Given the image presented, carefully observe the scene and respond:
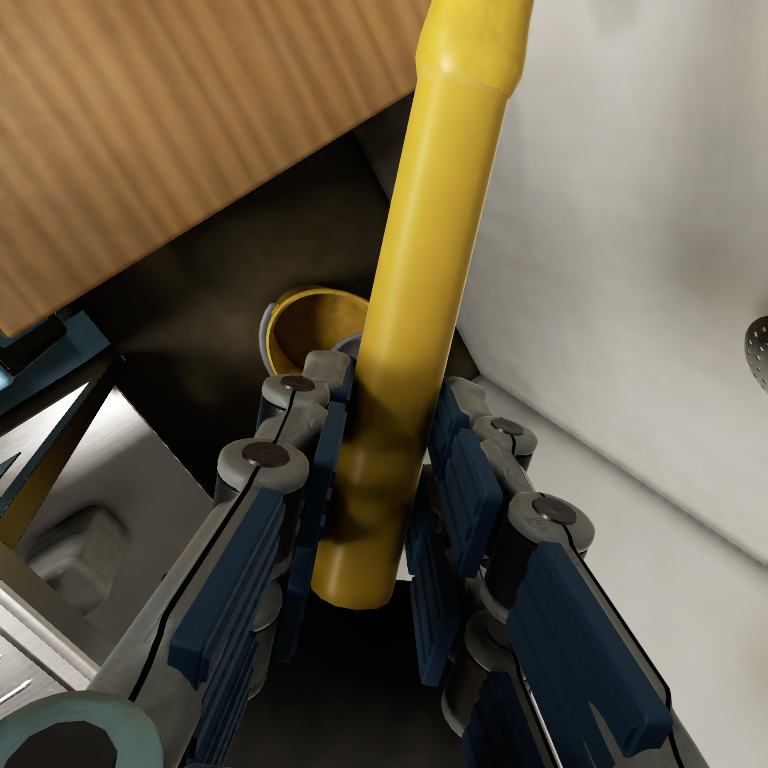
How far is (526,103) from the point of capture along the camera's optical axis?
65.2 centimetres

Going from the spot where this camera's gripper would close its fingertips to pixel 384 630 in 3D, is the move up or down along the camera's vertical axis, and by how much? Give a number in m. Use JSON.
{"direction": "down", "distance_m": 0.041}

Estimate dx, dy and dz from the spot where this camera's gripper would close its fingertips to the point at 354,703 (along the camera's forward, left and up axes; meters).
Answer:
(-0.011, 0.006, -0.053)

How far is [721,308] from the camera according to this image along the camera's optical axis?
0.557 meters

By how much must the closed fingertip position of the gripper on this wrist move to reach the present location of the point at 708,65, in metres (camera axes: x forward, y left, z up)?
(0.269, -0.238, 0.256)

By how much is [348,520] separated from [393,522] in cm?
1.2

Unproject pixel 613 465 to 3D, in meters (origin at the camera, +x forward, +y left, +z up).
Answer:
(1.090, -0.439, -0.156)

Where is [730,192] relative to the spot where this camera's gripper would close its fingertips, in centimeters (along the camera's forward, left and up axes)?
(31.8, -28.4, 18.0)

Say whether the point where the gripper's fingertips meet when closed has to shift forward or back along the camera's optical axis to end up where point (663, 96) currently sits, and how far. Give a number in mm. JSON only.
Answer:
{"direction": "forward", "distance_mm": 322}

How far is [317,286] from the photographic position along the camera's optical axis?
1.416m

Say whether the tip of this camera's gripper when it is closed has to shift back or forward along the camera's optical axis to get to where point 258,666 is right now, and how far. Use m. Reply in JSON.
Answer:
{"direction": "back", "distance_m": 0.043}

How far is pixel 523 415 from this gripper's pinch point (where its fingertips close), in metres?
1.281

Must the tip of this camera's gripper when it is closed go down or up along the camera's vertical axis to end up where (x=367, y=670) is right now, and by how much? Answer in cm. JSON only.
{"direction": "down", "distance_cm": 4.7}

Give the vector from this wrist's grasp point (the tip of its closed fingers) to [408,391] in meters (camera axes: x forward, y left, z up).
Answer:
(-0.003, -0.007, 0.022)

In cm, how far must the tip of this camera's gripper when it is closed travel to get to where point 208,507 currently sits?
131.1

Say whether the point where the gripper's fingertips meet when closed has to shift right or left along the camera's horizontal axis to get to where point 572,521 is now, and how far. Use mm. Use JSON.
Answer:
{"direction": "right", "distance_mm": 33}

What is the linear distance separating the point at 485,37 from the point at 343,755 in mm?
171

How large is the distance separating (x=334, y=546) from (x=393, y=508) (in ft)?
0.060

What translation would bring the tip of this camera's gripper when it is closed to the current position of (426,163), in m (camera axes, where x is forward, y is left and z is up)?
(-0.010, -0.011, 0.076)

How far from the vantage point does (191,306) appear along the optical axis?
140.6cm
